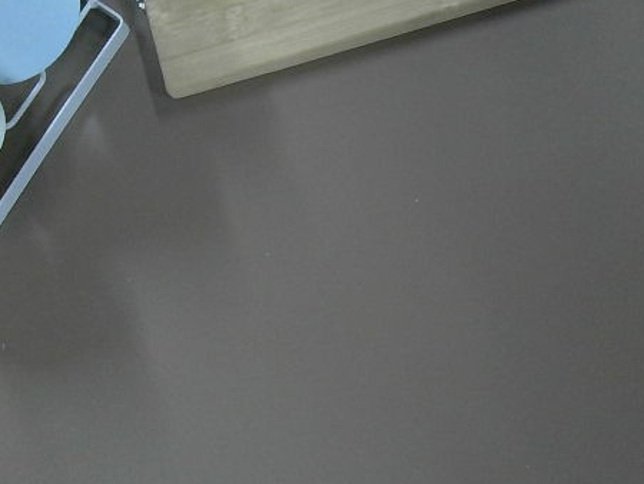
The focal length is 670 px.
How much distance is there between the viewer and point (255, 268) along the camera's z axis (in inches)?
16.48

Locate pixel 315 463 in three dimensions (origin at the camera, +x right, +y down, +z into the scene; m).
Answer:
(-0.004, 0.135, 0.405)

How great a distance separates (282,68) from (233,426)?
22.6 cm

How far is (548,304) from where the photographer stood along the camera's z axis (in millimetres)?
409

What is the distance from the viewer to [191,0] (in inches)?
16.53

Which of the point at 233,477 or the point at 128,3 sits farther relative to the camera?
the point at 128,3

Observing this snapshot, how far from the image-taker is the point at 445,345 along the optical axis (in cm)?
40.9

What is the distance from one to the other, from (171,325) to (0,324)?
10.9 cm

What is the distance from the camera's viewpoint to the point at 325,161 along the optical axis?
42.4 cm

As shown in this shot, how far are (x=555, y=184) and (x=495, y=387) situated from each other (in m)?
0.132

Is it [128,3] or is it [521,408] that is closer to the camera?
[521,408]

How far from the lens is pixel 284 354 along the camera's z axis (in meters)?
0.413

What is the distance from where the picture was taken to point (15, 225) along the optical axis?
0.428 meters

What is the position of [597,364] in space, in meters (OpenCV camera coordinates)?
(0.167, 0.074, 0.405)

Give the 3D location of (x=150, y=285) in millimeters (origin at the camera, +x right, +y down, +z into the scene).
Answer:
(-108, 28, 420)

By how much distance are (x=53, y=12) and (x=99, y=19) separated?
3.99 inches

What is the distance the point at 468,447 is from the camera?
1.321ft

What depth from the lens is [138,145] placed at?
16.91 inches

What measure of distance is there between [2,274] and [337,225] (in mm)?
216

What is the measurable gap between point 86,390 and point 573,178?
0.331 meters
